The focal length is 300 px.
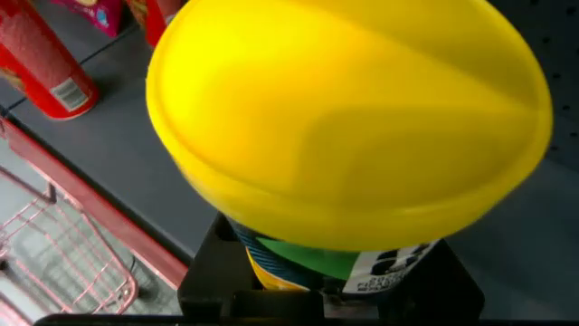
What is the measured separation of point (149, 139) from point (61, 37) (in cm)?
27.0

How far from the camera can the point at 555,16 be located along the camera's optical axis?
244mm

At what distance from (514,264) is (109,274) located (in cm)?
130.5

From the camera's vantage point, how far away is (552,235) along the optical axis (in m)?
0.28

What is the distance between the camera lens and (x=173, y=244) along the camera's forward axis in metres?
0.27

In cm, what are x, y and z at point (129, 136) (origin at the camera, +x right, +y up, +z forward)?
(-18.6, 3.3, 33.9)

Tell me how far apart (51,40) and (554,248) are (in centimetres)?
51.6

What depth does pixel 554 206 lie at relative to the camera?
0.959 feet

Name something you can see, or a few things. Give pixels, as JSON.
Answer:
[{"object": "pink wire cart", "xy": [62, 254]}]

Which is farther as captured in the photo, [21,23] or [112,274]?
[112,274]

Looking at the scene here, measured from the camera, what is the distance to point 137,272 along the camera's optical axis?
113.8 cm

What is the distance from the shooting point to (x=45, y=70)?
29.6 cm

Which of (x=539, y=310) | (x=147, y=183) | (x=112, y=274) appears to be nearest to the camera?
(x=539, y=310)

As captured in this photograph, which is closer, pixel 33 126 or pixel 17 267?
pixel 33 126

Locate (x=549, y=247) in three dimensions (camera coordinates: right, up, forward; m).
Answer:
(0.232, -0.075, 0.271)

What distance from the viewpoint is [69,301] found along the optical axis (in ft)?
3.69

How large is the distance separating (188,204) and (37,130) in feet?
0.70

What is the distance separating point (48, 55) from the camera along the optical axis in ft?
0.96
